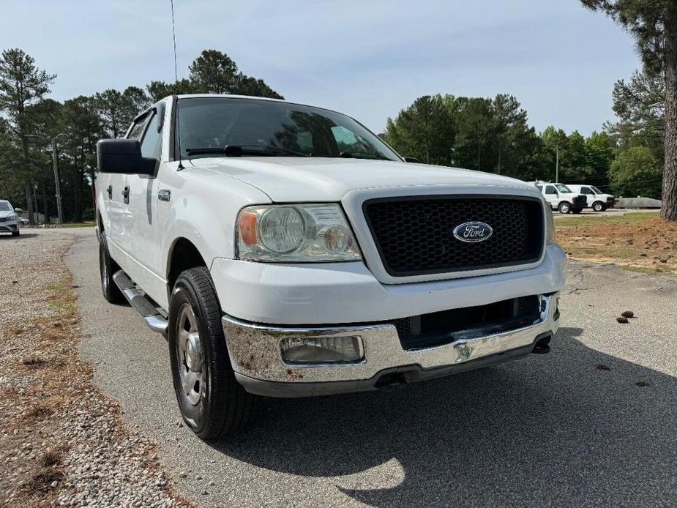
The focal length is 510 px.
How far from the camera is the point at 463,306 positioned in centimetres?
215

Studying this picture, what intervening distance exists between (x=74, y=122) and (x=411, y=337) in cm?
7070

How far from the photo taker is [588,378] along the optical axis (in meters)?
3.19

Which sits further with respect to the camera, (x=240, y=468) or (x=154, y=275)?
(x=154, y=275)

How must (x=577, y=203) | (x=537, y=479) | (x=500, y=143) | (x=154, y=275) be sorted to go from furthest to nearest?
1. (x=500, y=143)
2. (x=577, y=203)
3. (x=154, y=275)
4. (x=537, y=479)

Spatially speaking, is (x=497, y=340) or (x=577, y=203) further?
(x=577, y=203)

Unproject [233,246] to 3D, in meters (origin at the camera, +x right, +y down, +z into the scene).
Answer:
(-0.43, -0.03, 2.04)

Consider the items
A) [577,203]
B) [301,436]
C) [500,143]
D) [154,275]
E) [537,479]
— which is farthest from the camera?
[500,143]

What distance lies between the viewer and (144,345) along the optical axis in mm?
3941

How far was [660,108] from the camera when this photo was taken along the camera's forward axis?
39.5 m

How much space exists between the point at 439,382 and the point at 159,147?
2.38 m

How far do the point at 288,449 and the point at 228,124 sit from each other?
6.84ft

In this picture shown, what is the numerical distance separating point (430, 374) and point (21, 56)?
54174 millimetres

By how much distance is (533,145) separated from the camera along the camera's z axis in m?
60.7

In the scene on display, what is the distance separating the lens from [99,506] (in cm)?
192

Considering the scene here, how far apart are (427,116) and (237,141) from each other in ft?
201

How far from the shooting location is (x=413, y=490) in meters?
2.03

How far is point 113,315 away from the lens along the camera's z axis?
4.88 metres

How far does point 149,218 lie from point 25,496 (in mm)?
1709

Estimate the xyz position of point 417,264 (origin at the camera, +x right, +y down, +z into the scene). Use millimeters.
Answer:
(336, 45, 2152)

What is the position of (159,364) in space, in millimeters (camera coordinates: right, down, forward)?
(-1239, 766, 3498)

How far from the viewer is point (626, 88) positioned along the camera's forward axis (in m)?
39.7

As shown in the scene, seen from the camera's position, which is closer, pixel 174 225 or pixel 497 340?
pixel 497 340
